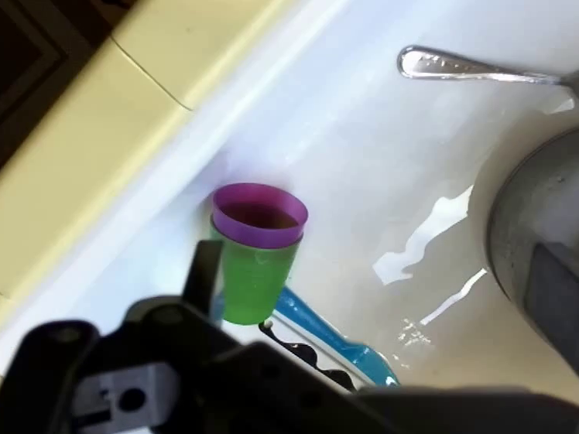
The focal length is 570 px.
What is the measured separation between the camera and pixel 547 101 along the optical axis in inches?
17.85

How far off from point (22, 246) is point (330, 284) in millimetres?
276

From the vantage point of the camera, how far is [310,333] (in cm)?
53.1

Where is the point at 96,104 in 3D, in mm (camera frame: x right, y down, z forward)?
(-101, -59, 291)

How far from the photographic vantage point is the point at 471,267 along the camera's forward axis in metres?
0.51

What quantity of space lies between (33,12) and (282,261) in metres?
1.04

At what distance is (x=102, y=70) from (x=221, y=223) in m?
0.17

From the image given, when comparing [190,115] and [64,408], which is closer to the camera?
[64,408]

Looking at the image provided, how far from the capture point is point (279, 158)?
47.6 cm

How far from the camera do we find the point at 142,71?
0.28 m

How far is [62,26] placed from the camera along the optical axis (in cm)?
120.0

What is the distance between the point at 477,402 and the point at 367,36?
38.1 centimetres

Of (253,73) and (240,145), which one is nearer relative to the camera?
(253,73)

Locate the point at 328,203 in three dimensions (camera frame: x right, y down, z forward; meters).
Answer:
(0.033, -0.012, 0.490)

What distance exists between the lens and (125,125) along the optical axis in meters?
0.29

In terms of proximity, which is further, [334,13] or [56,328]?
[334,13]

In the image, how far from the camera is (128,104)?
0.29 m
